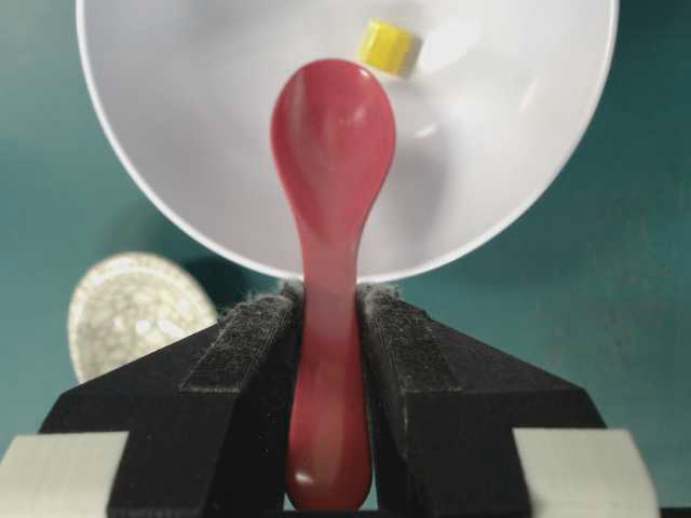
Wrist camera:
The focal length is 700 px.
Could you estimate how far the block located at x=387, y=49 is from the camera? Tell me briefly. 24.2 centimetres.
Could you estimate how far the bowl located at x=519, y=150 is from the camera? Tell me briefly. 22.0 centimetres.
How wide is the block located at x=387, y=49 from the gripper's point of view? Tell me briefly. Probably around 2.1 centimetres.
